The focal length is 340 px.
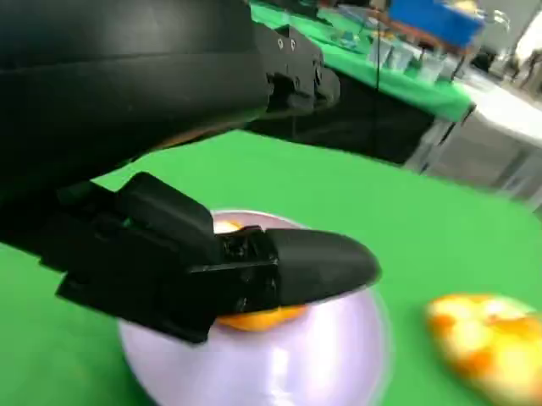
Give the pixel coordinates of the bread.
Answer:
(255, 317)

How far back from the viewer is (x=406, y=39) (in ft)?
3.011

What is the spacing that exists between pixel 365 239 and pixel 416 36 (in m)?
0.763

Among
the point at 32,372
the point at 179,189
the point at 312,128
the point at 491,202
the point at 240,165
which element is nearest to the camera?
the point at 32,372

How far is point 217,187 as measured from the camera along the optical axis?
39.2 centimetres

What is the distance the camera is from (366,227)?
407mm

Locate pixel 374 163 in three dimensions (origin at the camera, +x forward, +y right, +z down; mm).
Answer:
(573, 170, -70)

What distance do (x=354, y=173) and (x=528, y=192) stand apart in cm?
88.8

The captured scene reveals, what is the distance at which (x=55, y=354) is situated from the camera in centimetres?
20.1

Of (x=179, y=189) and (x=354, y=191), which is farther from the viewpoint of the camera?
(x=354, y=191)

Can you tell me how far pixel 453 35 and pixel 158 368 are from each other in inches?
40.13

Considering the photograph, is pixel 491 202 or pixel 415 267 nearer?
pixel 415 267

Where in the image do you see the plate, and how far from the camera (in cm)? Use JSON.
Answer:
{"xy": [322, 364], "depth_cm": 24.2}

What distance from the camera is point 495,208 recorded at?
56.2cm

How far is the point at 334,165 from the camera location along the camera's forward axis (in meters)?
0.524

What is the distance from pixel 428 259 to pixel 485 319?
0.115m

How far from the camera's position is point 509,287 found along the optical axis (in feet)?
1.281

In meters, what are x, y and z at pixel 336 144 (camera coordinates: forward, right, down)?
(0.967, 0.177, -0.175)

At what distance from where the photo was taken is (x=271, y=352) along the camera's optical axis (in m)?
0.239
